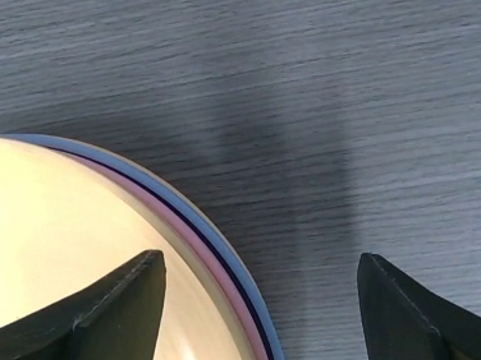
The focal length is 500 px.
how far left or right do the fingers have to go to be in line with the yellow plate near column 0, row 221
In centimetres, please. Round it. 10 centimetres to the left
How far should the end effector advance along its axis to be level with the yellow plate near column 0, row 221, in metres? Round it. 0.04 metres
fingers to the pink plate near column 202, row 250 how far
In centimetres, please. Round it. 2 centimetres
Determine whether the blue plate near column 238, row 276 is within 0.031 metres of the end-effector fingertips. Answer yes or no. yes
